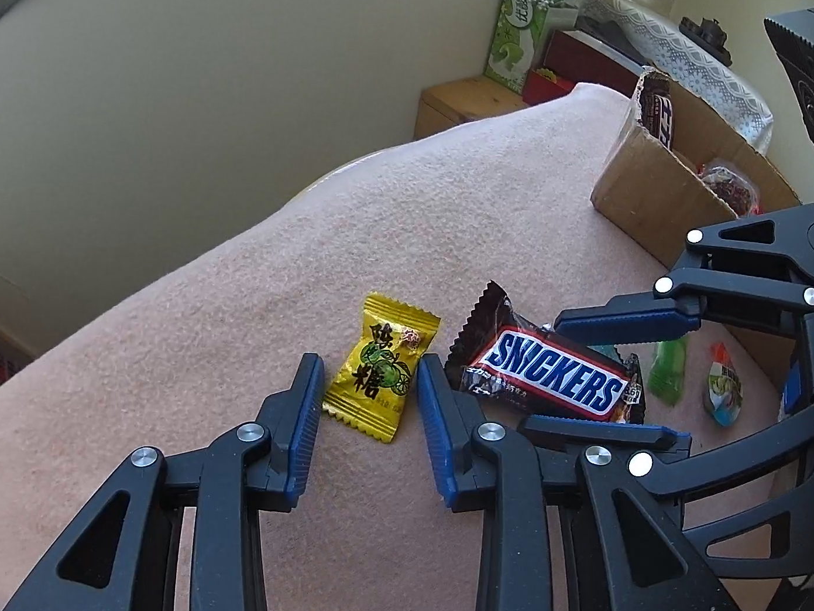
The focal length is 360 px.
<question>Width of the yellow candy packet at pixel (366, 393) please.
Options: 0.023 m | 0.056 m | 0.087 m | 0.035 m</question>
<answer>0.023 m</answer>
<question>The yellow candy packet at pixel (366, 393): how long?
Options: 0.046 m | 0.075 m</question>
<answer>0.046 m</answer>
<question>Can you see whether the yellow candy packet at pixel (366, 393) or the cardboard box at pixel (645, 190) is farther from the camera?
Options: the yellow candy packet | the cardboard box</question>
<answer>the cardboard box</answer>
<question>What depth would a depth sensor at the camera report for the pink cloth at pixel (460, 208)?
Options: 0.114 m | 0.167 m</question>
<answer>0.167 m</answer>
